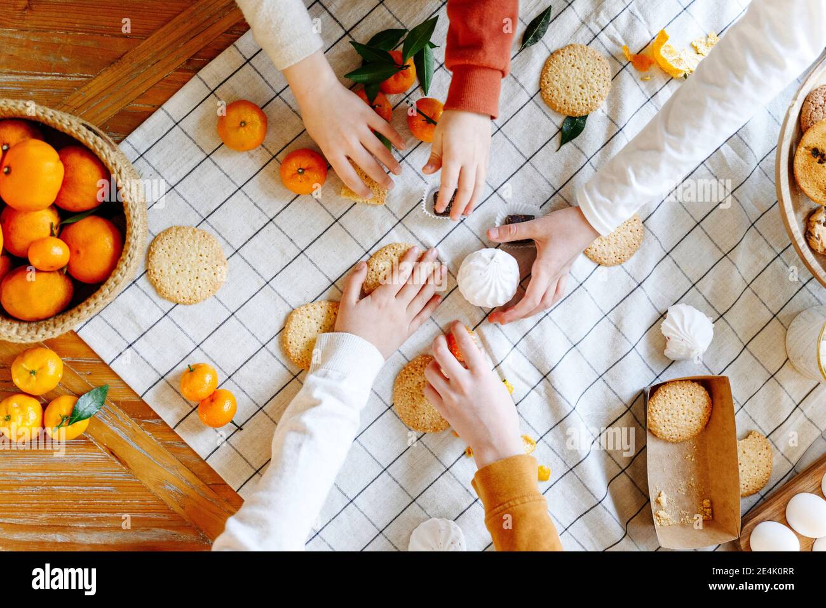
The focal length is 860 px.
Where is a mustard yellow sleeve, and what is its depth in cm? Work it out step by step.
Position in the image: (515, 505)
Opposite edges: (495, 462), (535, 550)
Apparent size = √((535 - 495)² + (550 - 462)²) = 97 px
Actual size ≈ 8.6 cm
Distance = focal length × actual size / apparent size = 860 × 8.6 / 97 = 76.2 cm
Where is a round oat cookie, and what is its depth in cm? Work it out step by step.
Position in the image: (416, 398)
Opposite edges: (407, 364), (426, 432)
Apparent size = √((426 - 407)² + (432 - 364)²) = 71 px
Actual size ≈ 6.7 cm
Distance = focal length × actual size / apparent size = 860 × 6.7 / 71 = 81.2 cm
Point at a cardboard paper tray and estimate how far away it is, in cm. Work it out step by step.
Position in the image: (698, 475)
Opposite edges: (691, 547), (706, 376)
Apparent size = √((706 - 691)² + (547 - 376)²) = 172 px
Actual size ≈ 16.5 cm
Distance = focal length × actual size / apparent size = 860 × 16.5 / 172 = 82.5 cm
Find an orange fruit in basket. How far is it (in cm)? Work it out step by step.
Position in the image: (93, 248)
Opposite edges: (91, 282), (93, 215)
Apparent size = √((93 - 91)² + (282 - 215)²) = 67 px
Actual size ≈ 5.9 cm
Distance = focal length × actual size / apparent size = 860 × 5.9 / 67 = 75.7 cm
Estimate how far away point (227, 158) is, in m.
0.812
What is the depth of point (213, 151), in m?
0.812
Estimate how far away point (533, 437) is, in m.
0.828
